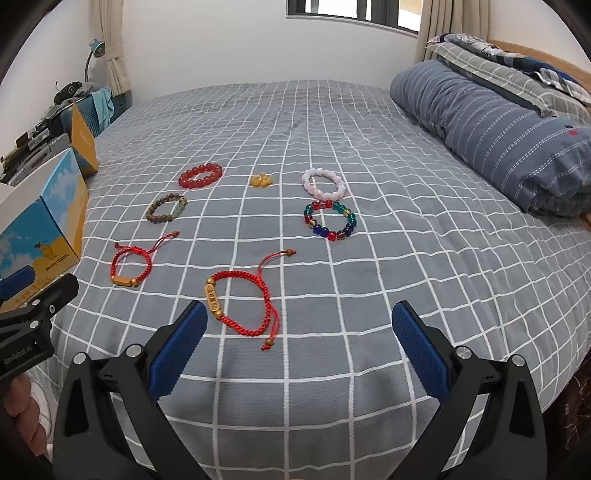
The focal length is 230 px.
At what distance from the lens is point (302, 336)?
0.17 metres

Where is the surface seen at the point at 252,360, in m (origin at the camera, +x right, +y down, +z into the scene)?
(-0.037, 0.089, 0.149)

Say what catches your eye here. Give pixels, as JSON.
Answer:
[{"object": "rolled blue striped duvet", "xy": [499, 129]}]

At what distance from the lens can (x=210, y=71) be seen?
2.899 ft

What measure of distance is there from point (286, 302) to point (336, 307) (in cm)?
4.4

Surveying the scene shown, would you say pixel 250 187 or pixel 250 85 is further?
pixel 250 85

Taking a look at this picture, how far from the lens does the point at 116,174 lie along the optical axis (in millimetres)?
379

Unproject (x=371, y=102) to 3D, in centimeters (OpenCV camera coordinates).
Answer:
(29.8, -58.7, 80.5)

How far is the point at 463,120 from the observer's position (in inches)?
16.25

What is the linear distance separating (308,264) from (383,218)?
0.403 ft

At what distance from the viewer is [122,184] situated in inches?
13.29

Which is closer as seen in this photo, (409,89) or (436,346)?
(436,346)

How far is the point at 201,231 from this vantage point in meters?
0.25

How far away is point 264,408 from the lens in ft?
0.41

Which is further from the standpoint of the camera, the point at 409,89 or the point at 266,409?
the point at 409,89

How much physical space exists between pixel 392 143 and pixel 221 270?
0.52 m

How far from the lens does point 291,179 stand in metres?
0.34

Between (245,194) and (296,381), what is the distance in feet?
0.79
